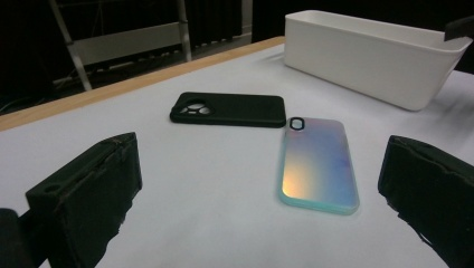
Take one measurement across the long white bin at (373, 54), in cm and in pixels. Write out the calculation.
Real size: about 26.4 cm
Edge pixels: (283, 46), (449, 75)
Size in pixels = sqrt((449 - 283)^2 + (75 - 46)^2) = 169 px
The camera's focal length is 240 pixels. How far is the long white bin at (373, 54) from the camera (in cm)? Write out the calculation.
Depth = focal length * real size / size in pixels = 240 * 26.4 / 169 = 37.5 cm
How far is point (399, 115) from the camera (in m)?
0.359
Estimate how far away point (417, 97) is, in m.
0.346
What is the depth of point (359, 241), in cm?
20.3
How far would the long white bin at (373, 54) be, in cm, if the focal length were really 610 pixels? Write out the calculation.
Depth = focal length * real size / size in pixels = 610 * 26.4 / 169 = 95.3 cm
